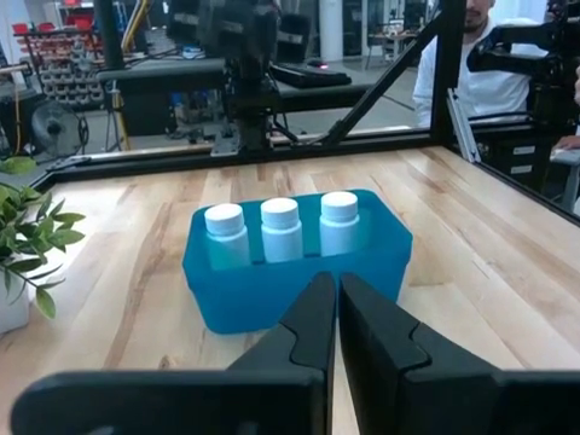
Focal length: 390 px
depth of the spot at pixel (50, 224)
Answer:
Roughly 34.4 centimetres from the viewpoint.
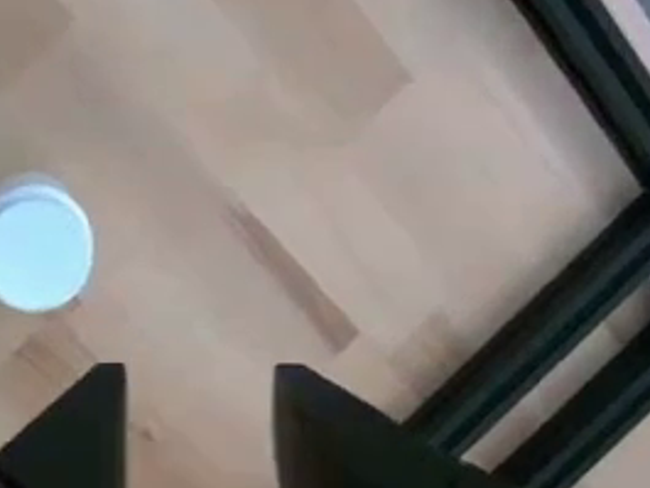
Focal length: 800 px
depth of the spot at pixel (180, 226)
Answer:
Roughly 32.8 centimetres from the viewpoint.
